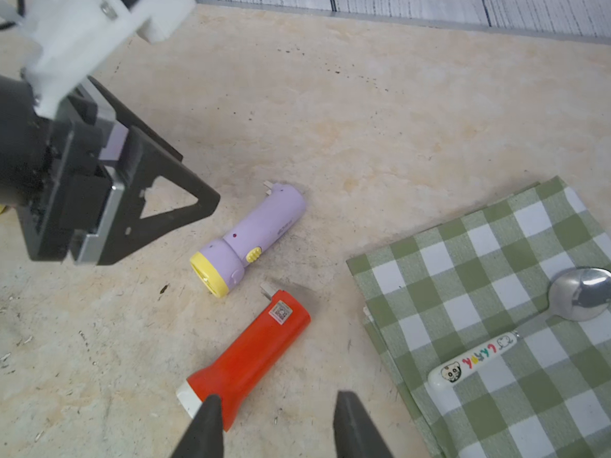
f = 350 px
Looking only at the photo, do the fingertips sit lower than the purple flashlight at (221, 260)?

Yes.

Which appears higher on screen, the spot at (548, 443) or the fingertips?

The fingertips.

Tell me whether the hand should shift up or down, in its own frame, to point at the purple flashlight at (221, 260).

Down.

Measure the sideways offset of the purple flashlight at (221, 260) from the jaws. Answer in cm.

5.4 cm left.

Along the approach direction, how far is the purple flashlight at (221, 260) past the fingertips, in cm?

18.2 cm.

